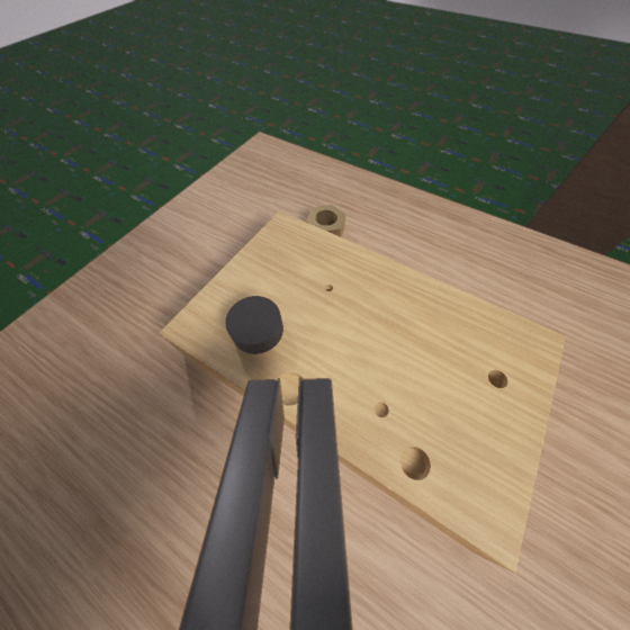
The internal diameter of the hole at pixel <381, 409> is 8 mm.
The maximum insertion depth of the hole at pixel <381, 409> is 5 mm.
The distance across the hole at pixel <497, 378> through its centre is 11 mm.
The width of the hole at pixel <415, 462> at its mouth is 15 mm.
